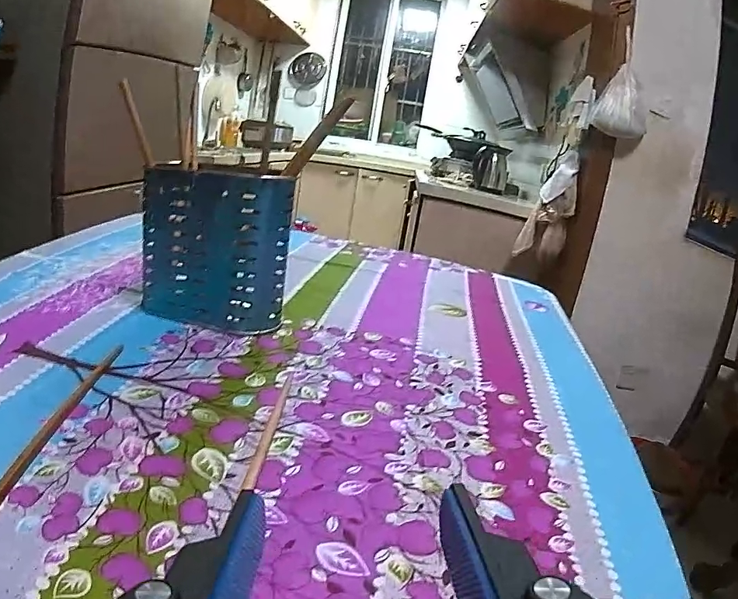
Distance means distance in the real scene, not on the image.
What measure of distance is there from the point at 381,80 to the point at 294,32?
2.813 feet

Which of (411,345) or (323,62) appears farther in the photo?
(323,62)

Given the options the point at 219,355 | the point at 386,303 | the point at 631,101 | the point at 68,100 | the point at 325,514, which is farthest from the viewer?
the point at 631,101

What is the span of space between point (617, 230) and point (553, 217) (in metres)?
0.23

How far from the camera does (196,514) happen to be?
0.695 feet

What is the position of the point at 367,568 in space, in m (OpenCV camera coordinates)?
(0.000, 0.125, 0.198)

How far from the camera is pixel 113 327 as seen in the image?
390 mm

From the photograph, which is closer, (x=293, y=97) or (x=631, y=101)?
(x=631, y=101)

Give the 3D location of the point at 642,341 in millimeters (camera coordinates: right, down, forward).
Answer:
(1010, 116, 1555)

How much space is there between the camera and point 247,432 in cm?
28.4

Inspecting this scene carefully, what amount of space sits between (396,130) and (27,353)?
359.6 cm

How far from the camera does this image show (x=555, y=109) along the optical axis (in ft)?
6.60

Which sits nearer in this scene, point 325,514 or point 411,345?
point 325,514

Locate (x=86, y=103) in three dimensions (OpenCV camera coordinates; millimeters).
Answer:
(-623, -479, 883)

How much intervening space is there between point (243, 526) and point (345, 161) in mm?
3234

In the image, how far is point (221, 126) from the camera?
113.90 inches

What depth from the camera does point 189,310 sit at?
1.359 feet

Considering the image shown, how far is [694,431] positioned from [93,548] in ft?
6.56

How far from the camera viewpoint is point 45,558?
16.0cm

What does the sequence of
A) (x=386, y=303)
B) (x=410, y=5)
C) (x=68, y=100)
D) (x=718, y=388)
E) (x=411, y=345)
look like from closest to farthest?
(x=411, y=345), (x=386, y=303), (x=68, y=100), (x=718, y=388), (x=410, y=5)

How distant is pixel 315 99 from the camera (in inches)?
135.90

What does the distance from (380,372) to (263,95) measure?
3.56m

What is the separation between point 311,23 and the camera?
10.444 ft
